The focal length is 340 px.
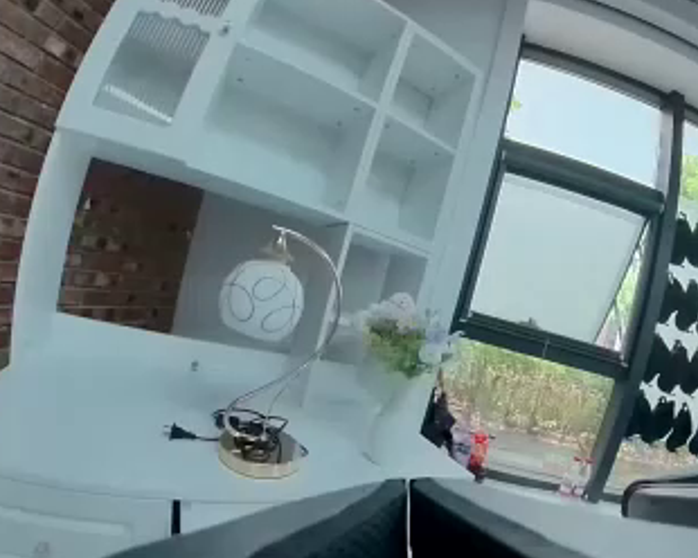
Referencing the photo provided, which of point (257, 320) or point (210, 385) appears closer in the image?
point (257, 320)

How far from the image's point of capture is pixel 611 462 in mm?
1176

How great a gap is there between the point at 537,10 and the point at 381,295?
160.5 cm

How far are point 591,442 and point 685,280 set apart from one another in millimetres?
983

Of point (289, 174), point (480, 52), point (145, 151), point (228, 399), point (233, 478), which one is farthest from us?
point (480, 52)

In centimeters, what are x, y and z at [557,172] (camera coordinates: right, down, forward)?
(96.0, -53.0, 139.9)

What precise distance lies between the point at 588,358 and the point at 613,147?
1105 millimetres

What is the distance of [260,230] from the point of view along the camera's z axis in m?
1.399

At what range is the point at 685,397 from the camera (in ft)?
3.861

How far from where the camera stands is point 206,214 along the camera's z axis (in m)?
1.475

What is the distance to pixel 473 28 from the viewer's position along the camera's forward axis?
1292 millimetres

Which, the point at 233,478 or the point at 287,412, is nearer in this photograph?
the point at 233,478

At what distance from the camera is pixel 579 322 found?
140.1cm

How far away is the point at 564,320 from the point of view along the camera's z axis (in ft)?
4.638

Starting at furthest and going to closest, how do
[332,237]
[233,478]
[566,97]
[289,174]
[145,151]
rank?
[566,97] → [289,174] → [332,237] → [145,151] → [233,478]

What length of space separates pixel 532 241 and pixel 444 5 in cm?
118.7

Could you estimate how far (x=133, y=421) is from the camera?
0.572 metres

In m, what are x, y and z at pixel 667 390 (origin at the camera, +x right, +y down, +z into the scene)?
(1.587, 0.534, 1.204)

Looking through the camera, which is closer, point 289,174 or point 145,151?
point 145,151

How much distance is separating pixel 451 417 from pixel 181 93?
1.389 metres

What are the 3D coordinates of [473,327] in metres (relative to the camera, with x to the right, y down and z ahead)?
(0.543, 0.208, 1.403)

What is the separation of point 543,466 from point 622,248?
1.198 meters

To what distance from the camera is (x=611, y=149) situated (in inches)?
55.03
